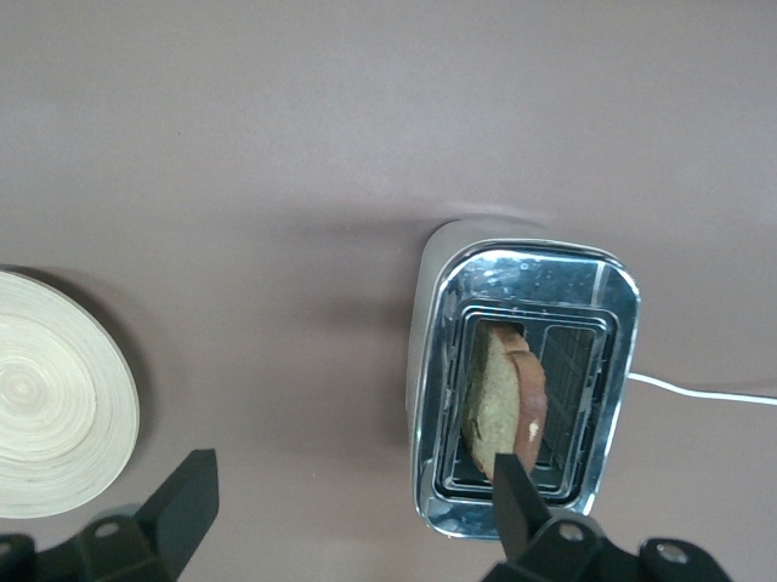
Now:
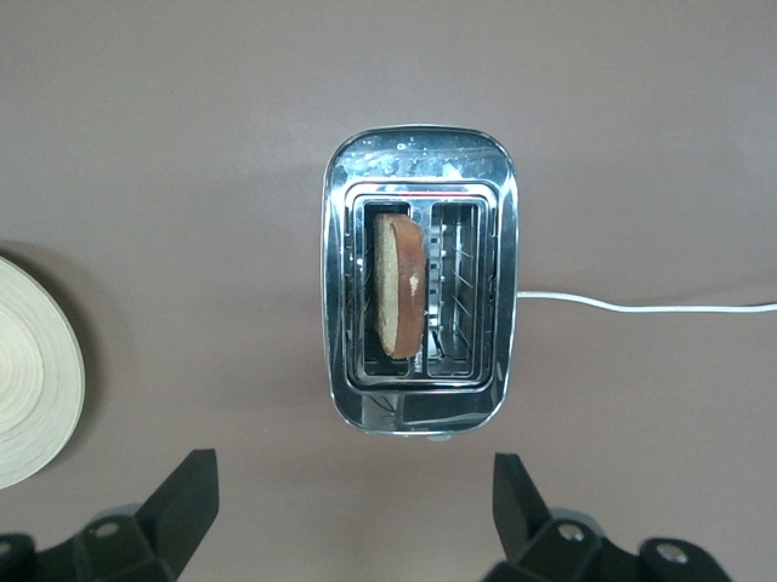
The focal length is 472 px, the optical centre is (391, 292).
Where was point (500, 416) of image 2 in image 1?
hidden
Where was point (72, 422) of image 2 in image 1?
[124, 459]
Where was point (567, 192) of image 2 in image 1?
[653, 272]
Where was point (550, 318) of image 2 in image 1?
hidden
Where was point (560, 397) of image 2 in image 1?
[613, 470]
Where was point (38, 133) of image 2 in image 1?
[103, 162]
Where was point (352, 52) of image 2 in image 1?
[448, 106]
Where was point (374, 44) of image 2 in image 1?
[472, 99]
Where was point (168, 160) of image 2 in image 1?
[238, 202]
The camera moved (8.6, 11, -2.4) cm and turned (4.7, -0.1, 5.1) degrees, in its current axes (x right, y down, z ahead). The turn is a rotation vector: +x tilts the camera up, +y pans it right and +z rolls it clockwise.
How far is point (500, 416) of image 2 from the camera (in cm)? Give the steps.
Match in image 1: hidden, so can't triangulate
Estimated depth ≈ 58.1 cm
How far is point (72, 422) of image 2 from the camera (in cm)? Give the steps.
Match in image 1: (124, 459)
Lens distortion: small
With the camera's turn undone = (124, 459) rotated by (-4.7, 0.1, -5.1) degrees = (134, 528)
Shift in y = 528 - 422 = 106 px
Pixels from centre = 528 - 292 = 236 px
Depth = (focal length · move down - pixels from centre · move ahead) / shift = (472 · 11 - 236 · (-2.4)) / 106 = (5192 - (-566.4)) / 106 = 5758.4 / 106 = 54.3 cm
